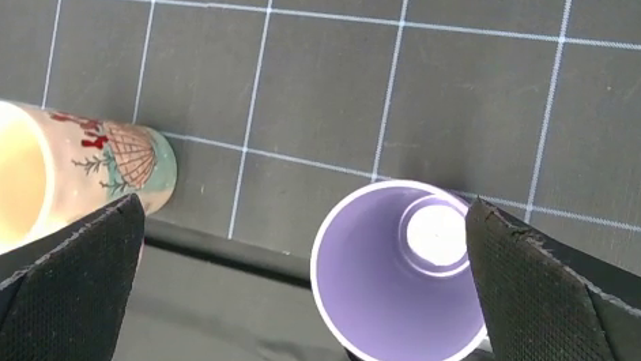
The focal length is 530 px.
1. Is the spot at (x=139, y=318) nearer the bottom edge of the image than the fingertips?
yes
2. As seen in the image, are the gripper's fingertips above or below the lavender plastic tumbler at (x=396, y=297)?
above
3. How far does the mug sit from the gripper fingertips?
11.2 in
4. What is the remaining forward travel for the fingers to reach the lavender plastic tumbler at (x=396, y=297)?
1.7 in
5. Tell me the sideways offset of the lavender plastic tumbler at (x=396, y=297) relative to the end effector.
right 2.0 in
